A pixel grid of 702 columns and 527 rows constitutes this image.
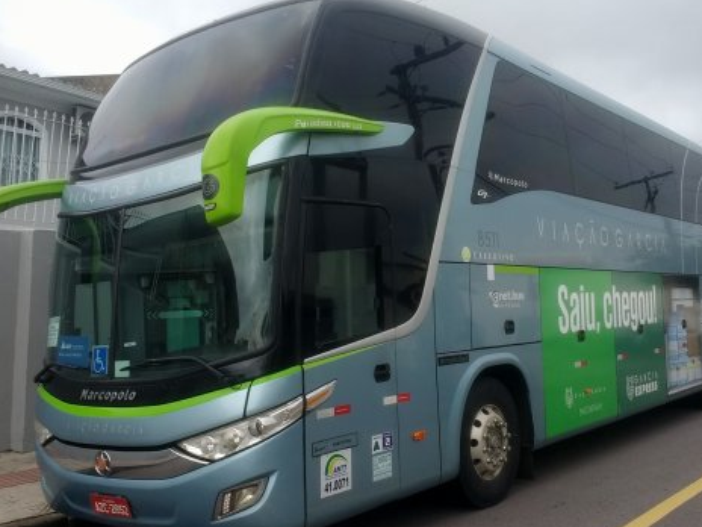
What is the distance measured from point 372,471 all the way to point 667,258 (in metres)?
6.22

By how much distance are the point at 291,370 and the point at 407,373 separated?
110 cm

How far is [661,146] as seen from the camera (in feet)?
31.3

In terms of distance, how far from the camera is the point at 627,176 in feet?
27.5

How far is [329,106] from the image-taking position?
186 inches

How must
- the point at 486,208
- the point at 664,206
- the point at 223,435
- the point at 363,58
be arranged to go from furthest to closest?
1. the point at 664,206
2. the point at 486,208
3. the point at 363,58
4. the point at 223,435

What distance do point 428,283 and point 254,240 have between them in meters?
1.50

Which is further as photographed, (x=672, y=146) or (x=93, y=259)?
(x=672, y=146)

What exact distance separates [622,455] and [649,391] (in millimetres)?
1078

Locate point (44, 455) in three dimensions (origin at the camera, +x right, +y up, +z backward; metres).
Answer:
(-2.11, -1.32, -5.09)

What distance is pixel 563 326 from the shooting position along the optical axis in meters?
6.91

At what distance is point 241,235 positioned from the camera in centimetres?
437

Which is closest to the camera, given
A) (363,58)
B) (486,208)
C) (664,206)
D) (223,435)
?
(223,435)

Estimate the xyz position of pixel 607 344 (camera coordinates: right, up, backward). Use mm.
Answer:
(2789, -880, -7641)

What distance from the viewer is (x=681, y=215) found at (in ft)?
32.2

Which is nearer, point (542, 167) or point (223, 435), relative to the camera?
point (223, 435)

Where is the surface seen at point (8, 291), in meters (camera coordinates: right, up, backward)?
(-3.77, -0.31, -8.20)

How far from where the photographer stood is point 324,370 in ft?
14.5

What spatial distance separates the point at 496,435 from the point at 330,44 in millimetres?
3362

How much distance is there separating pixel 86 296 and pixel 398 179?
2.32m

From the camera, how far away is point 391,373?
4.87m

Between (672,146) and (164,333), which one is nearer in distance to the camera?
(164,333)

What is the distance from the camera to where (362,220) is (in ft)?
15.8
